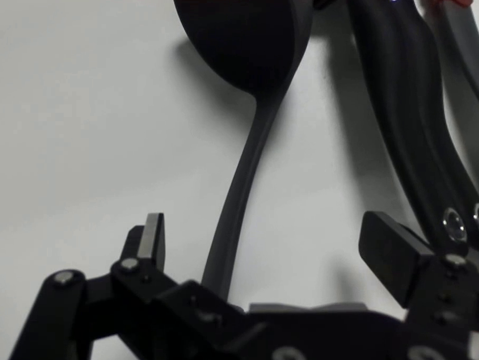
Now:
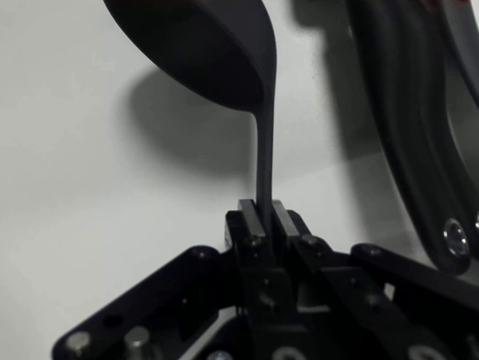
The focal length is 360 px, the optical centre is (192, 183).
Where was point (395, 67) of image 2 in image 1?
[395, 68]
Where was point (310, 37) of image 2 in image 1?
[316, 44]
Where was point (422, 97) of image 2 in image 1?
[420, 97]
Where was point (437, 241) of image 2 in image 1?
[437, 229]
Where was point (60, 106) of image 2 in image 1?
[82, 106]
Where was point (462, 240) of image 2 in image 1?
[461, 228]
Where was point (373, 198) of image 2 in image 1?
[376, 192]
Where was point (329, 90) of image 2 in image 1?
[334, 93]
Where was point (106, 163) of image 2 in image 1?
[124, 158]
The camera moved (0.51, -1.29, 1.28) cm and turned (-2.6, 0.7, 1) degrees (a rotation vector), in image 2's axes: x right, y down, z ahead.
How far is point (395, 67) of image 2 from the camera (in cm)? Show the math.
Match in image 1: (395, 68)
Lens distortion: small
Without the rotation = (395, 68) rotated by (2.6, -0.7, -1) degrees = (390, 47)
Disparity in y = 47 - 67 = -20 px
Pixels from centre = 47 - 183 = -136 px
Depth = (focal length * move down - pixels from centre * move ahead) / disparity = (360 * (-1.29) - (-136) * 1.28) / (-20) = (-464.4 - (-174.08)) / (-20) = -290.32 / (-20) = 14.5 cm
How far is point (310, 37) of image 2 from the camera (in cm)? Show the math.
Match in image 1: (316, 44)
Lens distortion: small
Without the rotation = (316, 44) rotated by (2.6, -0.7, -1) degrees = (311, 23)
Disparity in y = 23 - 37 = -14 px
Pixels from centre = 23 - 183 = -160 px
Depth = (focal length * move down - pixels from centre * move ahead) / disparity = (360 * (-1.29) - (-160) * 1.28) / (-14) = (-464.4 - (-204.8)) / (-14) = -259.6 / (-14) = 18.5 cm
